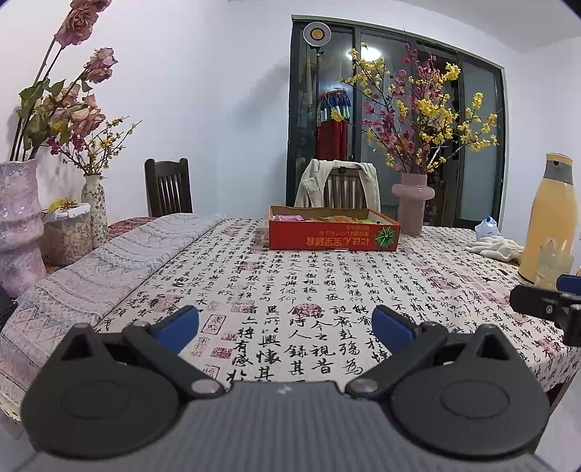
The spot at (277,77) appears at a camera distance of 196 cm.
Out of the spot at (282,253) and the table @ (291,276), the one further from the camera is the spot at (282,253).
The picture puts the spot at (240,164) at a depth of 210 cm.
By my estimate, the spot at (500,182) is 218 cm from the camera.
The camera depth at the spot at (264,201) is 219 cm.
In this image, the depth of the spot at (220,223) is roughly 87 cm.
